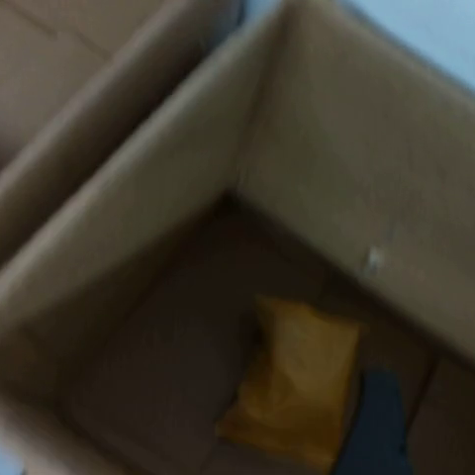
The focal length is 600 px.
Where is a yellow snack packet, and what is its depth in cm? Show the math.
Pixel: (292, 380)
Edges: (272, 455), (319, 312)
Apparent span = sqrt((319 - 272)^2 + (455 - 312)^2) = 151 px
True span ≈ 8.4 cm
Distance from the camera = focal length * true span / apparent span = 600 * 8.4 / 151 = 33.4 cm
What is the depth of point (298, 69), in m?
0.258
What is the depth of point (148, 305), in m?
0.350
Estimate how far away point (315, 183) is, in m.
0.324
